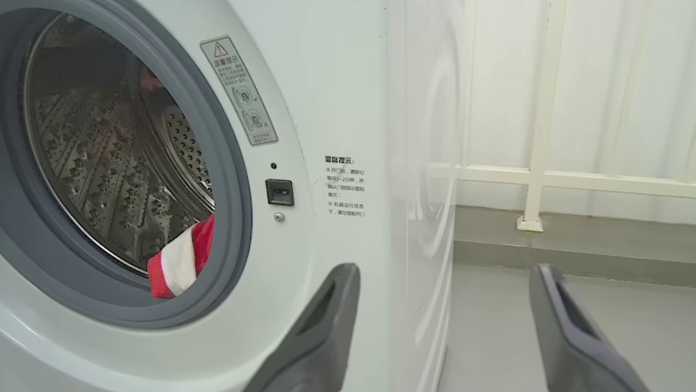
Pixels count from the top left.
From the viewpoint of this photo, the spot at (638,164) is 45.9in away.
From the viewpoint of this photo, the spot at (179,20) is 14.4in away.
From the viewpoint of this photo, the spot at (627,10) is 42.7in away.
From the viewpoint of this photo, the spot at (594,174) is 45.9in away.
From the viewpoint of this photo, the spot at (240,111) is 14.7in away.
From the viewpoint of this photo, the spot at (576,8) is 44.6in away.
